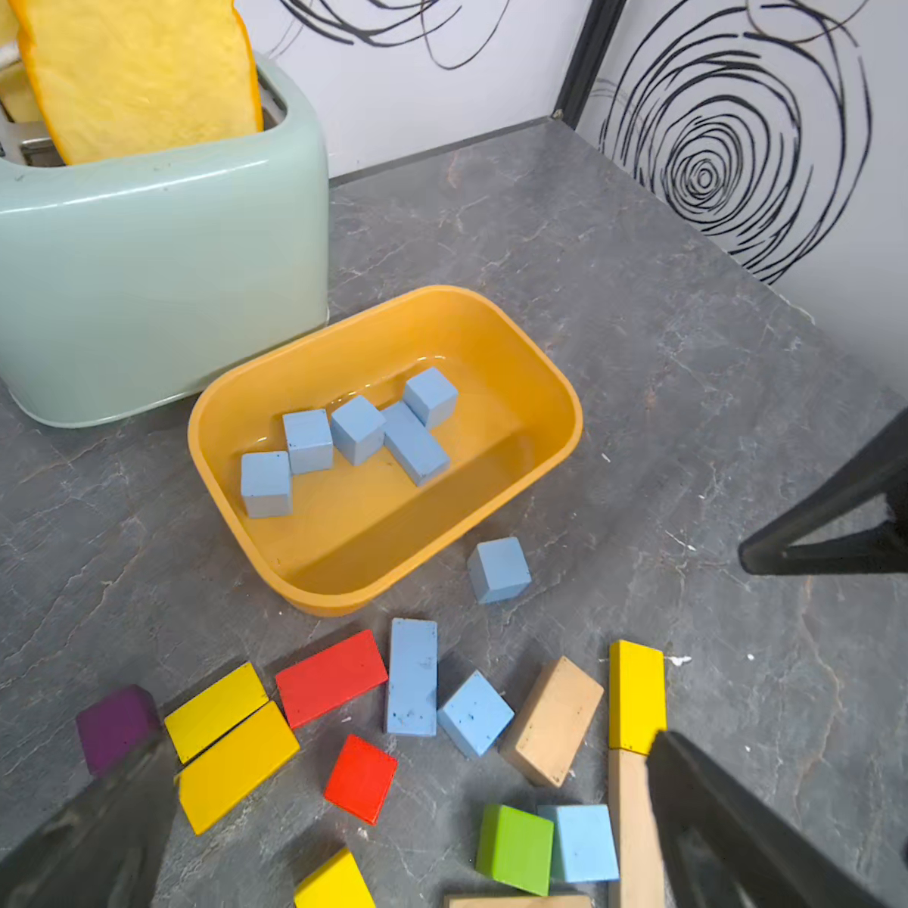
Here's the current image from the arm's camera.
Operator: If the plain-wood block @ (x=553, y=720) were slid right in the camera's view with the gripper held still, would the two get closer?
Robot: no
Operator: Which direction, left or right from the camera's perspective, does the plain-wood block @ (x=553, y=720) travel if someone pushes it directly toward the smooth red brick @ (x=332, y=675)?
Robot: left
